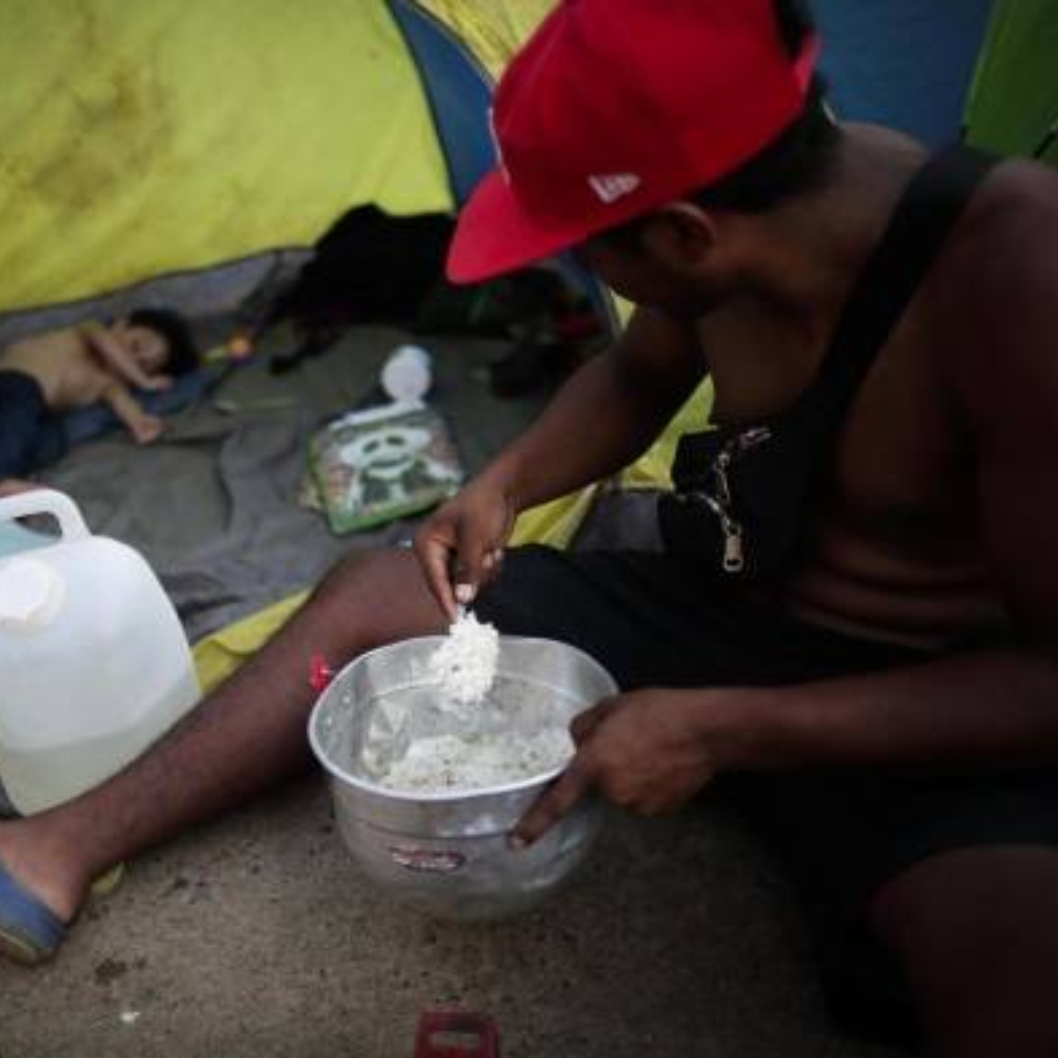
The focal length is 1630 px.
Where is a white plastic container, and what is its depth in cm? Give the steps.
Location: (60, 652)
Edges: (9, 496), (103, 779)
Size in the image = √((103 - 9)² + (779 - 496)²) = 298 px
Real size ≈ 33.0 cm
Distance = focal length × real size / size in the image = 1630 × 33.0 / 298 = 180.5 cm
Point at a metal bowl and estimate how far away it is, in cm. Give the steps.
Location: (464, 819)
Edges: (389, 647), (518, 911)
Size in the image = √((518 - 389)² + (911 - 647)²) = 294 px
Real size ≈ 27.1 cm
Distance = focal length × real size / size in the image = 1630 × 27.1 / 294 = 150.2 cm
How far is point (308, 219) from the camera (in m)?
3.058
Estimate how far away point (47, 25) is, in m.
2.786
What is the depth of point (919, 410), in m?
1.347
